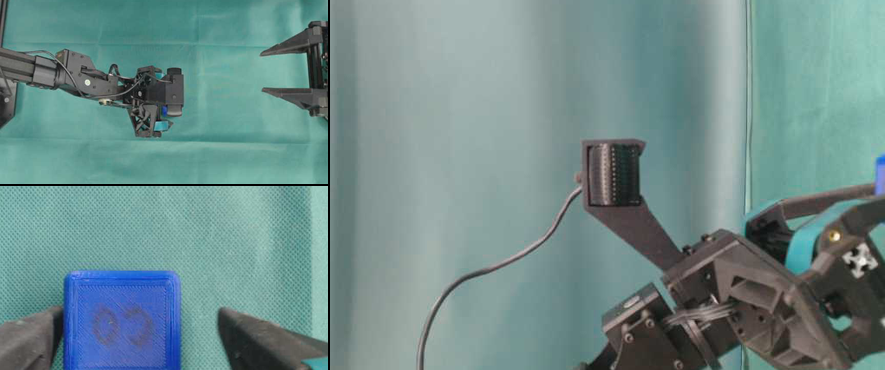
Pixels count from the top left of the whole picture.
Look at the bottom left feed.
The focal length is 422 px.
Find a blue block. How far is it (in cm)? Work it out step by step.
Location: (122, 326)
Endpoints: (64, 326), (179, 326)
Size in pixels = 179 − 64 = 115 px
True size ≈ 3.8 cm
Depth = focal length × true size / size in pixels = 422 × 3.8 / 115 = 13.9 cm
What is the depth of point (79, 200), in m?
0.185
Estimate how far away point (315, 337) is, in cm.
18.4
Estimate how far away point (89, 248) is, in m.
0.185
